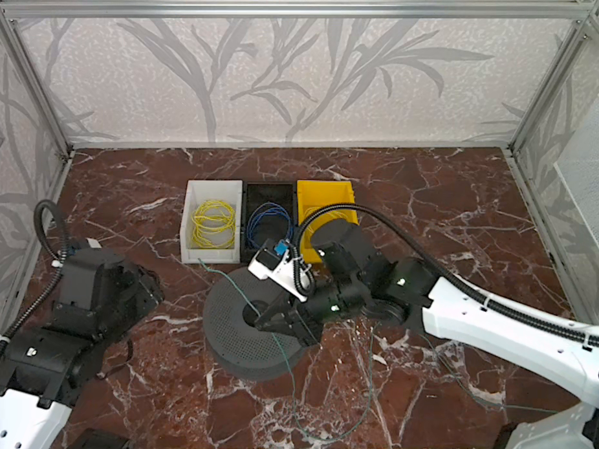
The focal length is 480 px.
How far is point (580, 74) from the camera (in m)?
1.044
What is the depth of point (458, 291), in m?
0.537
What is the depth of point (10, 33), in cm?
98.5
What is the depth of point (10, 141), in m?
1.051
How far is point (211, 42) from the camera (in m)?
1.054
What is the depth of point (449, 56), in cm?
108.8
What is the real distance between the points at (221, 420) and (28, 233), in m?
0.639
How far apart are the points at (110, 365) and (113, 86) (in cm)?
63.0
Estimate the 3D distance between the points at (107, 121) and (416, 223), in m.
0.801
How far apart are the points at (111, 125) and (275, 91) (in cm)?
43.3
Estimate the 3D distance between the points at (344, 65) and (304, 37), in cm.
12.2
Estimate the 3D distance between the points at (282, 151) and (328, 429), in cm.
65.7
